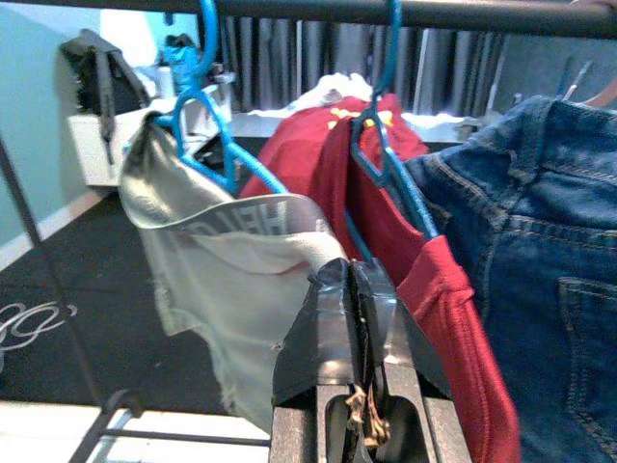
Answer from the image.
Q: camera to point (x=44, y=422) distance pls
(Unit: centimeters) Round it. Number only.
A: 96
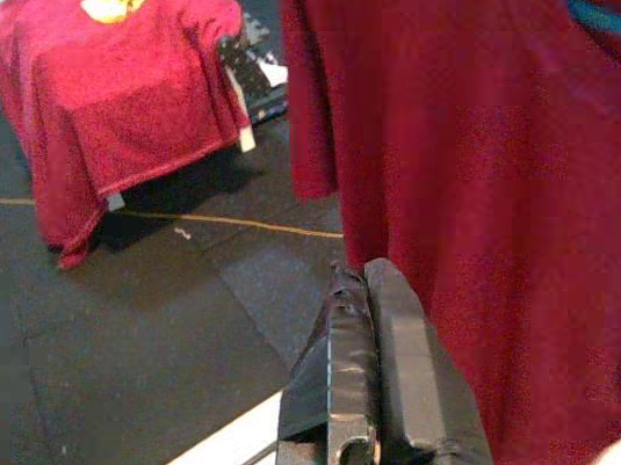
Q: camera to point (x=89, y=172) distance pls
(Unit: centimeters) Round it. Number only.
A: 106
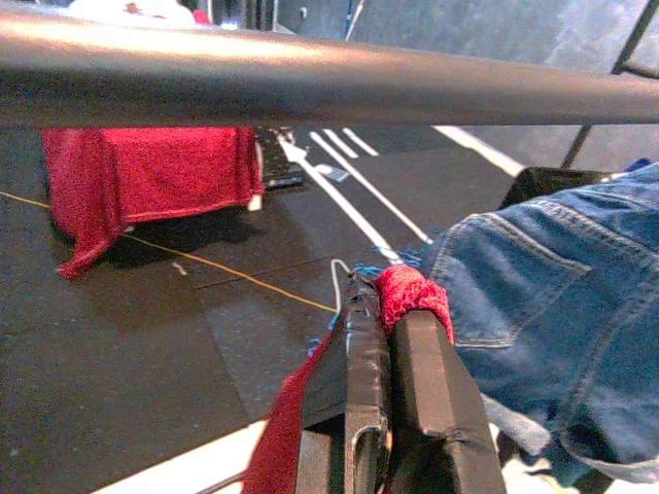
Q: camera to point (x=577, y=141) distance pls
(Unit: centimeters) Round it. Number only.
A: 85
